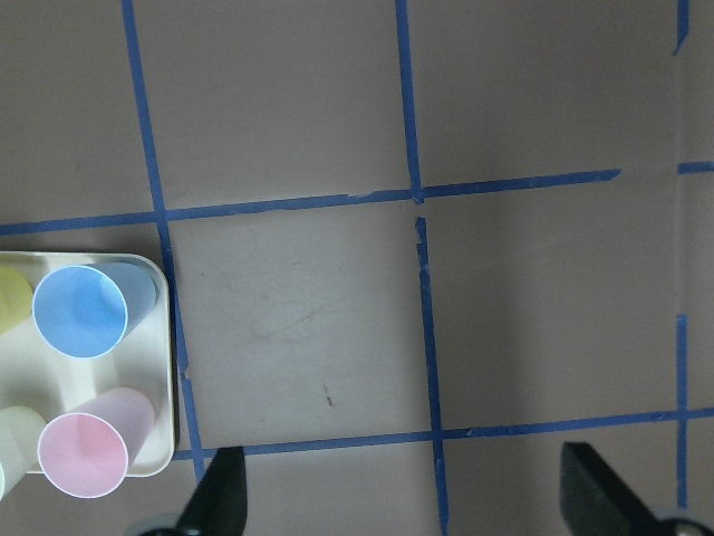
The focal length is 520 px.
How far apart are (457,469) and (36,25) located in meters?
0.573

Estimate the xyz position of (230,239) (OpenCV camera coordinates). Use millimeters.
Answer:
(-122, -29, 486)

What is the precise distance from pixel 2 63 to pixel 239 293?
295 millimetres

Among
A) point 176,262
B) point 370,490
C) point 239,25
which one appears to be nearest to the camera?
point 239,25

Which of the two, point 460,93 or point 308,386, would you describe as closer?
point 460,93

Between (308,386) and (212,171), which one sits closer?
(212,171)

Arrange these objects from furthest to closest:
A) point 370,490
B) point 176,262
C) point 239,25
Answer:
point 370,490 > point 176,262 > point 239,25

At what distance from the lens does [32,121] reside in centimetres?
47.0

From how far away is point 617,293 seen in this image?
1.607 feet

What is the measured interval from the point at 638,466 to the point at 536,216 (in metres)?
0.275

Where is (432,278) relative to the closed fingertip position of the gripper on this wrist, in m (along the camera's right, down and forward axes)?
(0.056, -0.049, 0.329)

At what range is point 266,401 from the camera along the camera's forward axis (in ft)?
1.676

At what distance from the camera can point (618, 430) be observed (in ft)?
1.678

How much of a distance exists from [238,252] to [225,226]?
0.090 ft

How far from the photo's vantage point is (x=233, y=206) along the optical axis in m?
0.481

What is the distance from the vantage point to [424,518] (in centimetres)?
52.9

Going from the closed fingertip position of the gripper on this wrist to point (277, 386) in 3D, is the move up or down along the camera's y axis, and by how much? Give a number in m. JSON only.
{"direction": "down", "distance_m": 0.057}

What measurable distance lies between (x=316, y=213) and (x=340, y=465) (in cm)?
25.2

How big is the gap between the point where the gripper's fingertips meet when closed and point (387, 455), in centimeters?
38.0

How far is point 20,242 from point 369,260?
33.1 cm

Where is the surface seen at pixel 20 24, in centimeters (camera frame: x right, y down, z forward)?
(-30.2, -21.9, 45.7)

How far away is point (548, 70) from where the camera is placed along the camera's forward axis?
18.06 inches

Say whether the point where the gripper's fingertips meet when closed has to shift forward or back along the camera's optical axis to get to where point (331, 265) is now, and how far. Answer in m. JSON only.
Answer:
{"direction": "forward", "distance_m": 0.328}

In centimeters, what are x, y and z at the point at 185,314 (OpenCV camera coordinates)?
(-16.8, 4.3, 49.8)

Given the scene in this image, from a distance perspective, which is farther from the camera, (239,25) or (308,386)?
(308,386)

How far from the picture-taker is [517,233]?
48.2cm

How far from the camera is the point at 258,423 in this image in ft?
1.689
